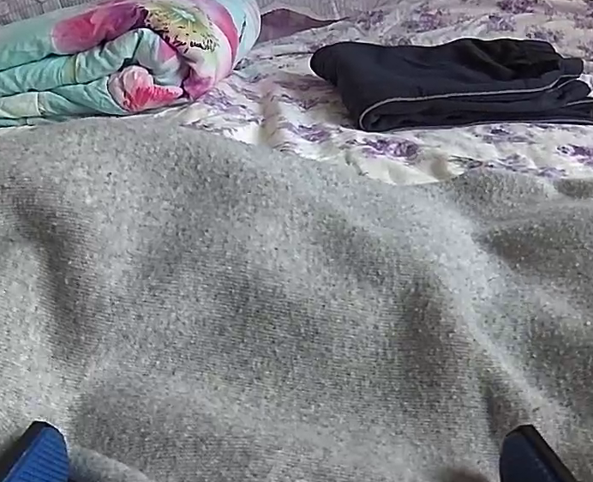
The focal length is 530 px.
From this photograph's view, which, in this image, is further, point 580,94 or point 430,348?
point 580,94

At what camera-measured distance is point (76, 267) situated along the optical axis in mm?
124

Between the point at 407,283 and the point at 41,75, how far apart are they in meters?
0.477

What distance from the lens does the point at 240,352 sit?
0.129 m

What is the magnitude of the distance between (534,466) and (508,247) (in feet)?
0.325

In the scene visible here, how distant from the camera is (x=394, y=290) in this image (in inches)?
5.64

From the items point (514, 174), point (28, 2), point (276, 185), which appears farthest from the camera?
point (28, 2)

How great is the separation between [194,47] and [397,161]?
0.242m

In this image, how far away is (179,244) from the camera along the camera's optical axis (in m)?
0.138

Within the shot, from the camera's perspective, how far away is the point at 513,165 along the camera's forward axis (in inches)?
13.47

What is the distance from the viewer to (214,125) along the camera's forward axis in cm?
38.9

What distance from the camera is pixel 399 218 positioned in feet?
0.546

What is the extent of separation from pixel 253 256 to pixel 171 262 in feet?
0.071

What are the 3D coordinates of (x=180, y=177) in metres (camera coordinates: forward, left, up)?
(0.149, 0.033, 0.019)

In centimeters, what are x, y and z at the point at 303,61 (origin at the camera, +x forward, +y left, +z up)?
(71.4, -1.1, 25.2)

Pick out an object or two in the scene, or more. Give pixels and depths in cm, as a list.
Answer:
- rolled floral quilt (82,67): 47.4 cm
- folded dark navy garment (459,93): 43.8 cm

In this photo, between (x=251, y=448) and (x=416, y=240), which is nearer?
(x=251, y=448)

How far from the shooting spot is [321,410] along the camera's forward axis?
12.2 centimetres
